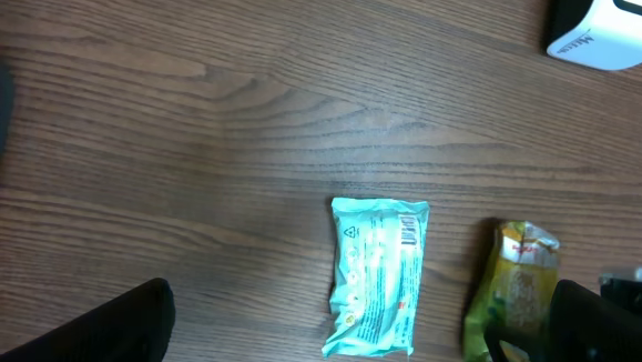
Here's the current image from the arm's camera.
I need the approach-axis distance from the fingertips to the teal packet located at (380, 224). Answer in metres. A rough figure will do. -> Around 0.17 m.
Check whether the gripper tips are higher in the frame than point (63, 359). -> Yes.
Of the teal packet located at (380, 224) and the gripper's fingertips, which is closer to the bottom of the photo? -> The gripper's fingertips.
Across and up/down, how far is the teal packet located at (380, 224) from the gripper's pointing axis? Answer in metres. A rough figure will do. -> Right 0.02 m, down 0.09 m.
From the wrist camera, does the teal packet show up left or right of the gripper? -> Right.
